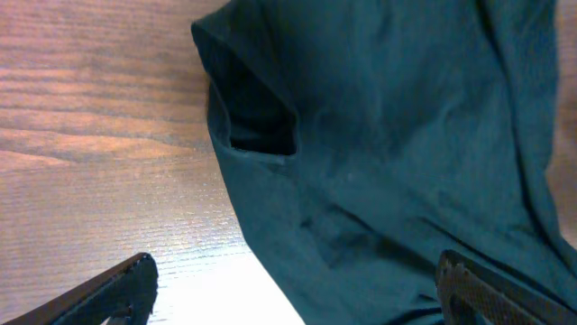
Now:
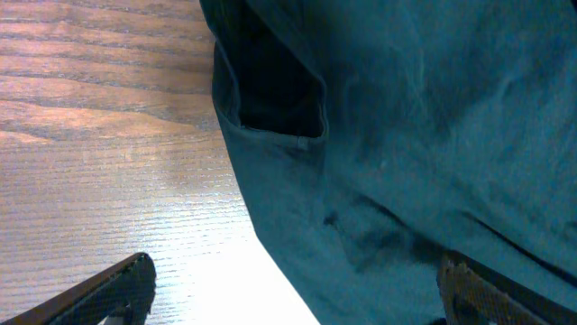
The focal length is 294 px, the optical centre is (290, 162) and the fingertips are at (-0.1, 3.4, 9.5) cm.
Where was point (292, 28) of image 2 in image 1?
[270, 71]
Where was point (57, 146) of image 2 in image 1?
[78, 167]
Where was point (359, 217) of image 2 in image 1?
[331, 222]
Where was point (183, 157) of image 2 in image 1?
[183, 175]
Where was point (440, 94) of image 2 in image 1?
[394, 120]
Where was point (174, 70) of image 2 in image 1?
[176, 104]
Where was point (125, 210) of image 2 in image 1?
[133, 221]
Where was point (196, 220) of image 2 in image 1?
[194, 228]
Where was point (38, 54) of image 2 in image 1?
[65, 93]
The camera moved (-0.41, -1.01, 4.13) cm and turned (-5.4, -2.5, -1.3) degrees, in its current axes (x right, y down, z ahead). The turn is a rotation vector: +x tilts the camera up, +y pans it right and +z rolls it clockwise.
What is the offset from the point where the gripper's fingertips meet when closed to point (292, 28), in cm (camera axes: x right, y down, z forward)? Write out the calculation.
In image 1: (270, 71)
Lens distortion: small, but there's too little parallax to triangulate reliably
Depth by eye ≈ 19.4 cm
Right of the camera = (x - centre x) × depth / focal length = (292 - 290) × 19.4 / 294 = 0.1 cm
Down from the camera = (y - centre y) × depth / focal length = (28 - 162) × 19.4 / 294 = -8.8 cm
Offset = (right, down, depth) - fingertips = (0.1, -8.8, 19.4) - (-0.1, 3.4, 9.5) = (0.2, -12.2, 9.9) cm
If I closed now, would that point be between the fingertips? no
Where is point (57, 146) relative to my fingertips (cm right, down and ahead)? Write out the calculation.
In image 1: (78, 167)
Lens distortion: small
Corrected for the turn = (78, 167) rotated by (5.4, 2.5, 1.3) degrees = (96, 135)
Shift in x = 96 - 57 = 39 px
Pixels from centre = 96 - 290 = -194 px
Depth = (focal length × move right - pixels from centre × move ahead) / shift = (294 × (-0.41) - (-194) × 4.13) / 39 = (-120.54 - (-801.22)) / 39 = 680.68 / 39 = 17.5 cm
Right of the camera ≈ -14.1 cm
Down from the camera ≈ -1.0 cm
Offset = (right, down, depth) - fingertips = (-14.1, -1.0, 17.5) - (-0.1, 3.4, 9.5) = (-14.0, -4.4, 8.0) cm
If I closed now, would that point be between the fingertips? no
